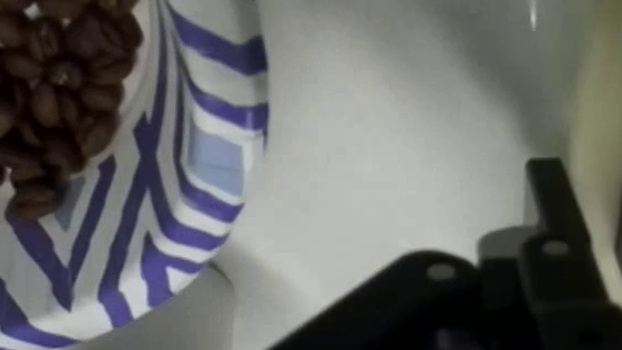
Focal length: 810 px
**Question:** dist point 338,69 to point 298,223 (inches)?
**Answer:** 2 in

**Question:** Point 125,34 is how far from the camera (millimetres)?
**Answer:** 167 mm

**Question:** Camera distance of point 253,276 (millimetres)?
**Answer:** 221 mm

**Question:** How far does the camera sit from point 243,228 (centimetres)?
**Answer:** 21 cm

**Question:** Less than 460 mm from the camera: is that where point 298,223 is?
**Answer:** yes

